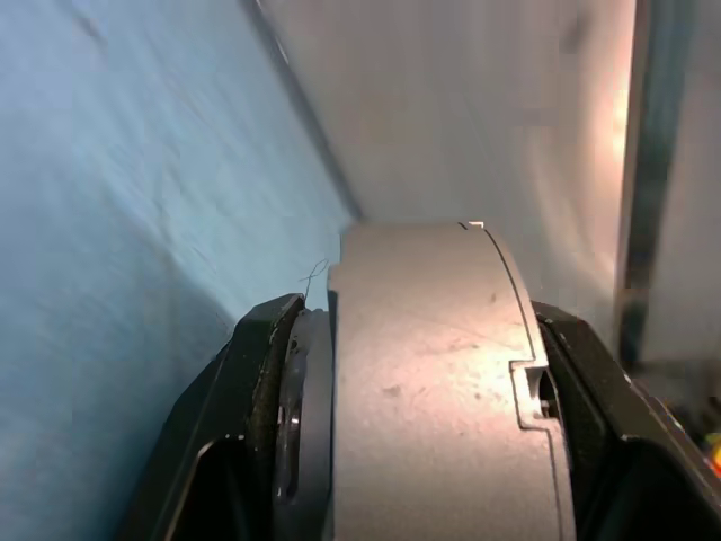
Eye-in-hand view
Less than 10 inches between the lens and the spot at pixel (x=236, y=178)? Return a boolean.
True
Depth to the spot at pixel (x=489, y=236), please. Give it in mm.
81 millimetres
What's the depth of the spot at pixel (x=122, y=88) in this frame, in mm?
124 millimetres
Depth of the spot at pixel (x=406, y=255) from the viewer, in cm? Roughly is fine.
8 centimetres
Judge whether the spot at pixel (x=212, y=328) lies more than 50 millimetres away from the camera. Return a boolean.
True
